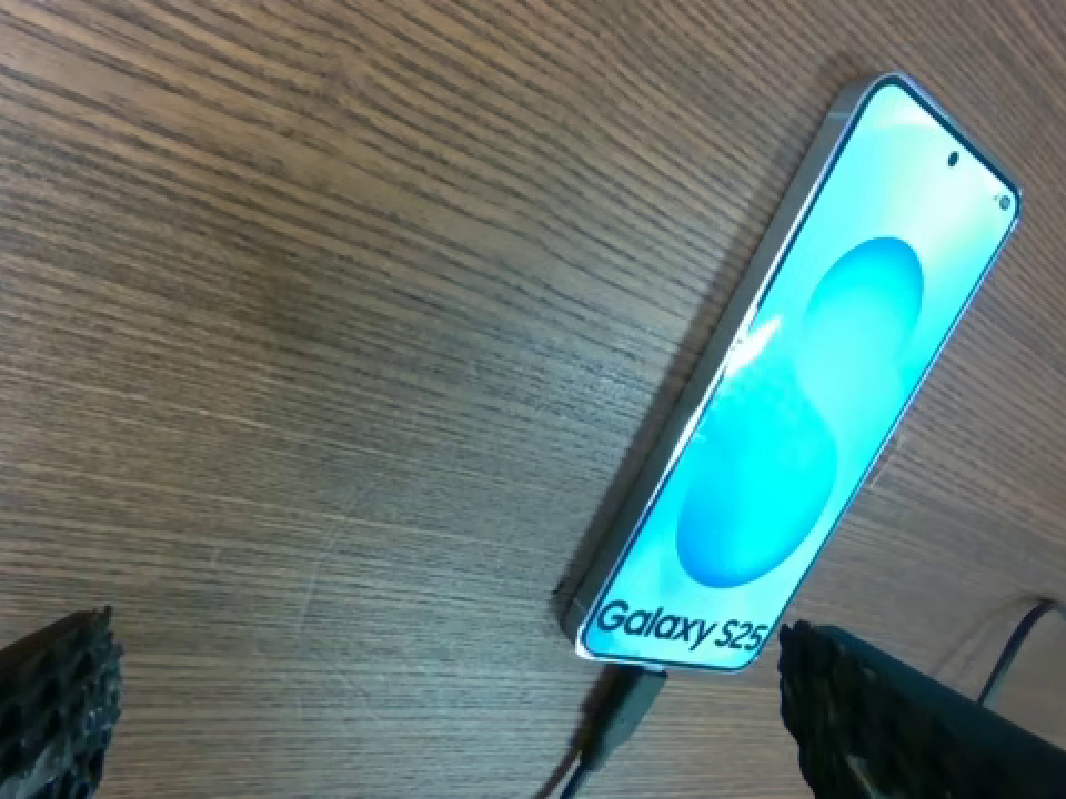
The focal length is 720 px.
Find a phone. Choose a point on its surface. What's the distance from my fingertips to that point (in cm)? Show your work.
Where the fingertips would meet: at (459, 656), depth ≈ 9.5 cm
Phone: at (900, 207), depth ≈ 16.0 cm
Forward = object depth - fingertip depth = 16.0 - 9.5 = 6.5 cm
Right of the fingertips ≈ 9.8 cm
Down from the fingertips ≈ -7.7 cm
Distance = √(forward² + right² + down²) = √(6.5² + 9.8² + (-7.7)²) = 14.1 cm
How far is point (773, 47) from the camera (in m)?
0.140
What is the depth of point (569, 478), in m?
0.160
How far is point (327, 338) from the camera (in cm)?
12.4
